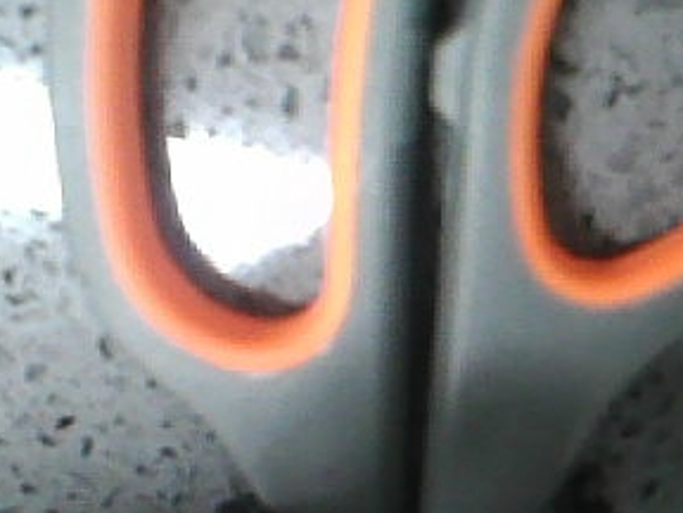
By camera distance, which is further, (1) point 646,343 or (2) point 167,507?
(2) point 167,507

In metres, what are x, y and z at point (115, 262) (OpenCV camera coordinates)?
(-0.021, 0.001, 0.107)

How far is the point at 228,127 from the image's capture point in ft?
0.38

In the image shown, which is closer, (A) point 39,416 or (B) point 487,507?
(B) point 487,507

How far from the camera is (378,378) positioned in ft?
0.33

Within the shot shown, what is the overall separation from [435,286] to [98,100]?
35 mm

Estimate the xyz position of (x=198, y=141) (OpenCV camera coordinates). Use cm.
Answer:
(-1.4, -1.1, 11.5)

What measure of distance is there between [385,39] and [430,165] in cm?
1.2

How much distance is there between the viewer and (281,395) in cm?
10.3

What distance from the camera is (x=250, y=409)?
0.342 ft

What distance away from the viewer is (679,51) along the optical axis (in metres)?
0.10

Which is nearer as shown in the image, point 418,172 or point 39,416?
point 418,172

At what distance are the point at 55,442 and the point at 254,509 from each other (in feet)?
0.09

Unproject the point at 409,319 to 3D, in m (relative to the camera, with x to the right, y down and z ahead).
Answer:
(0.006, 0.006, 0.103)

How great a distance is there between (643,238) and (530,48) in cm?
2.3

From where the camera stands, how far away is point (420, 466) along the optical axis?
0.348 feet

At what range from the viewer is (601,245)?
0.11m

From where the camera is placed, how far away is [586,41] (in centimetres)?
10.5

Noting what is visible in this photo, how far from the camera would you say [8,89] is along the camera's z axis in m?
0.12

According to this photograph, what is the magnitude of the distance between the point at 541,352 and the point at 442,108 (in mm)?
23

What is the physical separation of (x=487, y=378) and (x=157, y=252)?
1.29 inches
